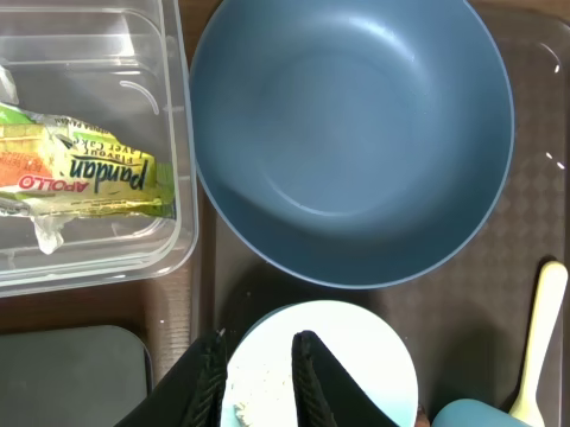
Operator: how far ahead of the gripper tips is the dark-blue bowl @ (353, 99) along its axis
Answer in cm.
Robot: About 21.3 centimetres along the axis.
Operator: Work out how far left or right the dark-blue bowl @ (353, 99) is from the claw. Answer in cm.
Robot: It comes to 6.9 centimetres to the right.
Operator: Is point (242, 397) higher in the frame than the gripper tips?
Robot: No.
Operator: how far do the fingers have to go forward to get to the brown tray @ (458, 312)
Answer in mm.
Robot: 154 millimetres in the pointing direction.
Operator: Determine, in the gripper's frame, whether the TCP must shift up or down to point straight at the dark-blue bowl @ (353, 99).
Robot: Move up.
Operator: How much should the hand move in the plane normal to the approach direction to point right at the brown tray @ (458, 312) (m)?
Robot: It's 0.151 metres to the right and 0.119 metres down in the gripper's frame.
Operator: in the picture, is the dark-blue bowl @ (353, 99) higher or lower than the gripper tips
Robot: The dark-blue bowl @ (353, 99) is higher in the picture.
